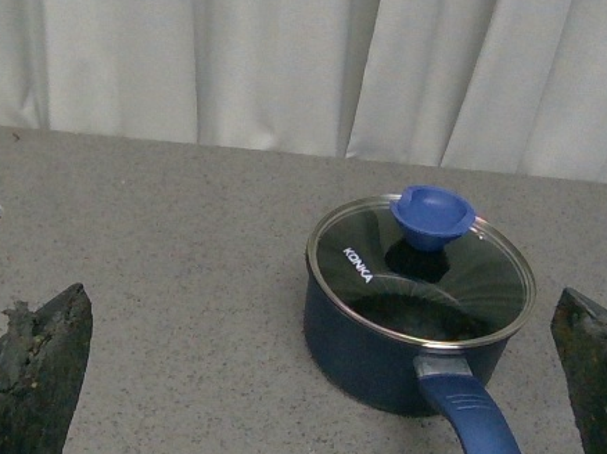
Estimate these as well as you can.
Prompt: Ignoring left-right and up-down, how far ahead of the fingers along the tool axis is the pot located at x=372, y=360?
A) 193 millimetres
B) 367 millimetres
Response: A

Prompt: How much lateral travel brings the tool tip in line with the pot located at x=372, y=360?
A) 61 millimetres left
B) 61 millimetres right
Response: B

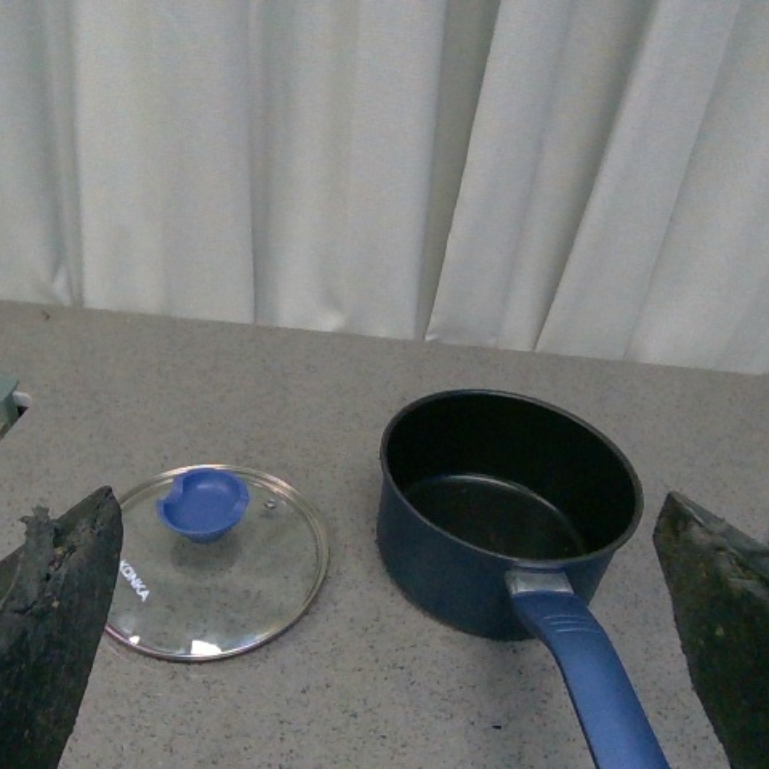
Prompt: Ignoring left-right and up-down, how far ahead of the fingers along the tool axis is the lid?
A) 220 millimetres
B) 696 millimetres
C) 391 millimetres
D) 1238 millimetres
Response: A

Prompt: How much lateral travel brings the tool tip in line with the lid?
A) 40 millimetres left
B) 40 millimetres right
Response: A

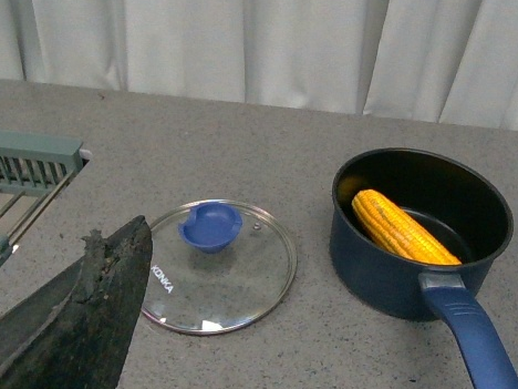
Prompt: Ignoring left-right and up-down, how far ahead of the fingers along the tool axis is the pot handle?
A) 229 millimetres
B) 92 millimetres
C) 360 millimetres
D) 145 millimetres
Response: B

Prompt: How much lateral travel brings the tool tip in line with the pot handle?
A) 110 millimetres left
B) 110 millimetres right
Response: B

